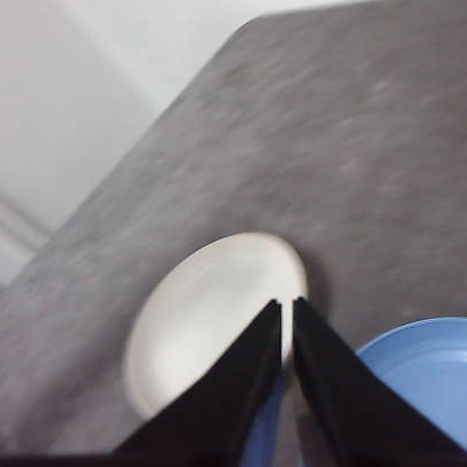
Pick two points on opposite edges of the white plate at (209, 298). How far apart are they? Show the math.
Real span ≈ 19.8 cm
Edge pixels: (125, 353), (305, 277)
Span in the image = sqrt((305 - 125)^2 + (353 - 277)^2) = 195 px
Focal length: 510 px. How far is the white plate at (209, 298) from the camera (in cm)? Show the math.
Distance from the camera = focal length * real span / span in the image = 510 * 19.8 / 195 = 51.8 cm
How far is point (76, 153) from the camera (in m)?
1.40
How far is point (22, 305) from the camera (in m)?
0.72
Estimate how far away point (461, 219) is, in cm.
45.1
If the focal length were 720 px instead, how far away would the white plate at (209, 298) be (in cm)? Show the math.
Distance from the camera = focal length * real span / span in the image = 720 * 19.8 / 195 = 73.1 cm
